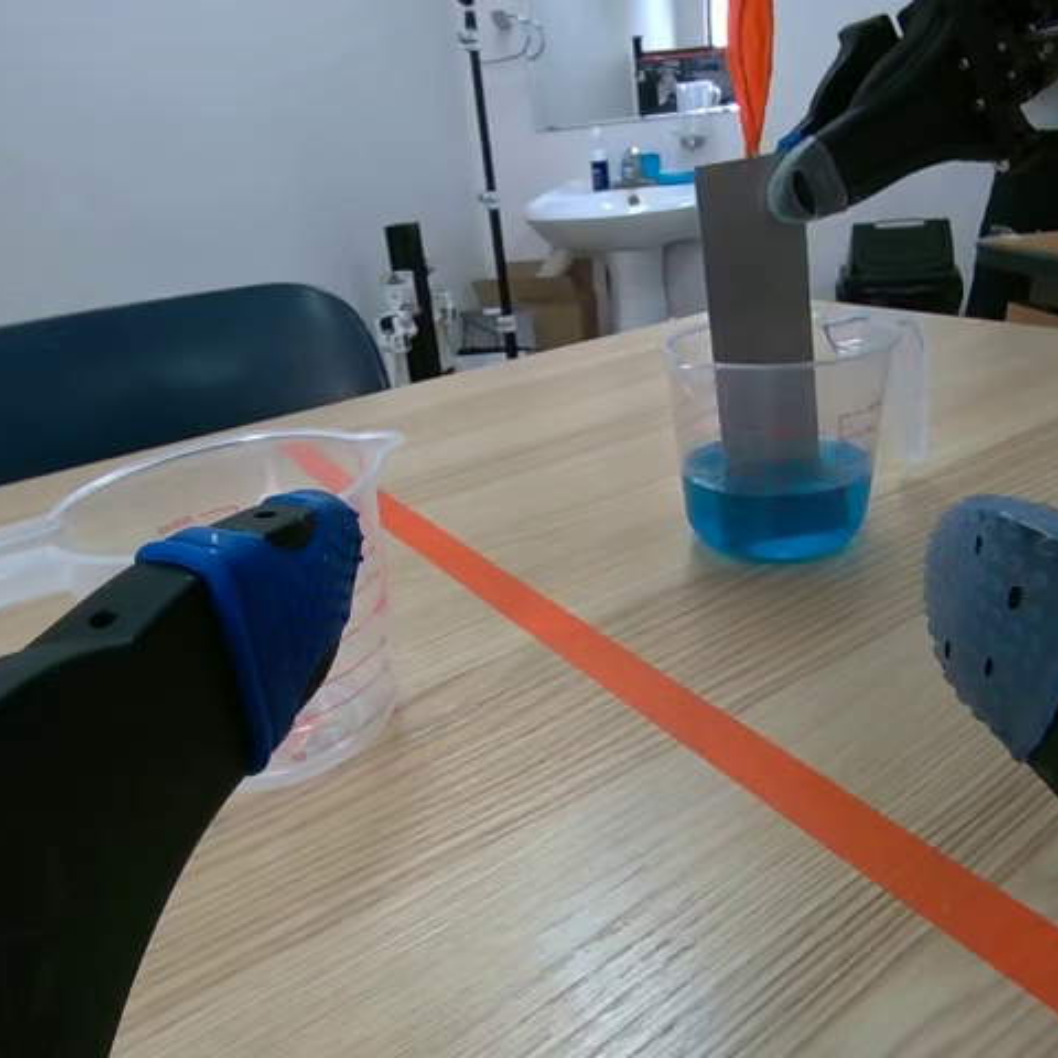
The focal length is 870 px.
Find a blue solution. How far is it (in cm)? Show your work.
Pixel: (781, 512)
Edges: (686, 501), (867, 501)
Apparent size = 867 - 686 = 181 px
Actual size ≈ 7.3 cm
Distance = focal length × actual size / apparent size = 870 × 7.3 / 181 = 35.1 cm
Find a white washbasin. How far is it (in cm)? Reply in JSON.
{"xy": [638, 219], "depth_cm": 245.9}
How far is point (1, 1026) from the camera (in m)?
0.07
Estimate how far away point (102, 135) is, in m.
1.88
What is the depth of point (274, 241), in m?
2.16
